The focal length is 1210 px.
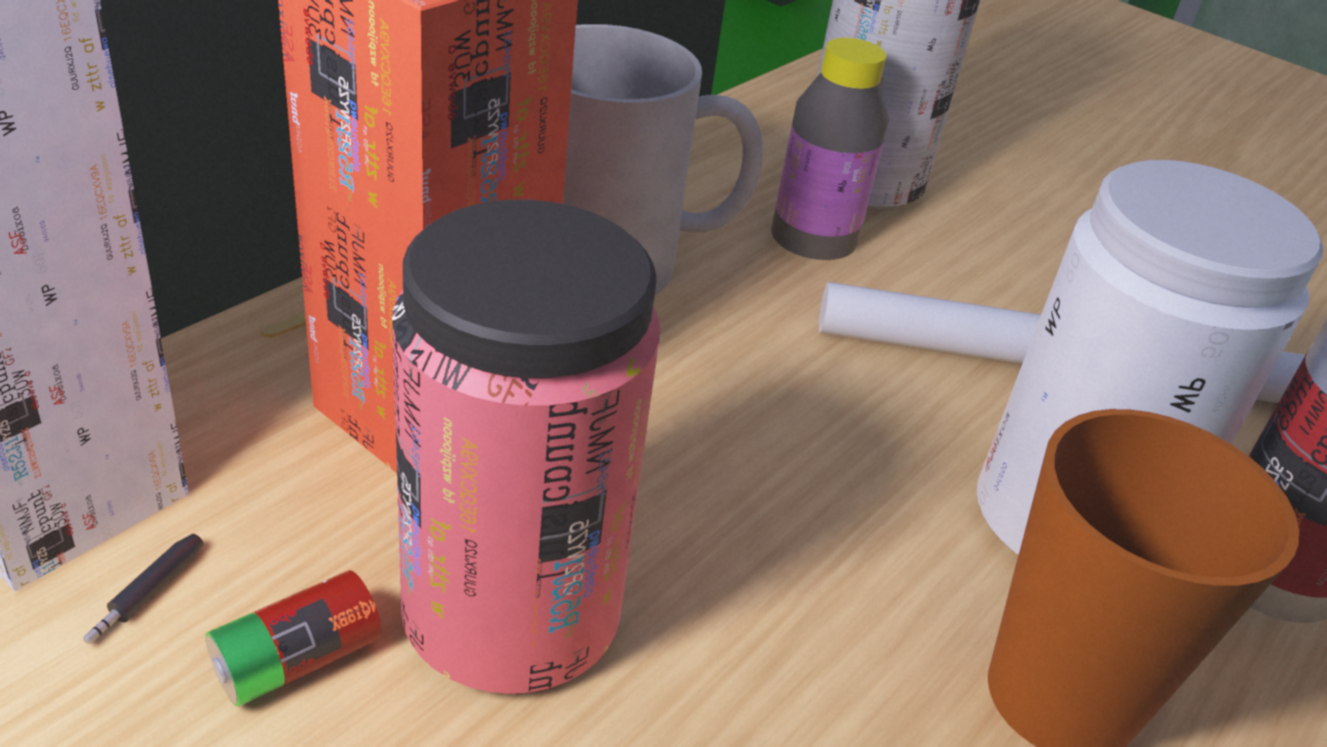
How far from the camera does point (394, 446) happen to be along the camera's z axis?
47.3cm

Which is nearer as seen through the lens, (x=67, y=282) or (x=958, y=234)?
(x=67, y=282)

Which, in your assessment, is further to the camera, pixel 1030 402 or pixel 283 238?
pixel 283 238

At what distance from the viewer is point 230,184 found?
2.976 ft

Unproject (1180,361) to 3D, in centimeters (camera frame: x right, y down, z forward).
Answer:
(17.2, -0.4, 40.4)

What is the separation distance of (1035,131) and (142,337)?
1.943 feet

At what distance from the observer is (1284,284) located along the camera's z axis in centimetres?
39.0

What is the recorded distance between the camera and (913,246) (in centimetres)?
66.5

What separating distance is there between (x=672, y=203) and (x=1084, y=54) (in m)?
0.489

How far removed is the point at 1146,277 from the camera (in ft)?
1.307

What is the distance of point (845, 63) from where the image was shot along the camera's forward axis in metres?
0.585

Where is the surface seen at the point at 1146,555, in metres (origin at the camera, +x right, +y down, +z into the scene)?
(0.168, 0.063, 0.421)

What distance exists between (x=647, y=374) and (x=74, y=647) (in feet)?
0.719

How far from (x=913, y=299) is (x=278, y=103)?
1.799ft

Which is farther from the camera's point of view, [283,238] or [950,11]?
[283,238]

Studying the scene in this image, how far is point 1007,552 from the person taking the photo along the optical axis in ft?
1.602

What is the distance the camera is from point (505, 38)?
38.3cm
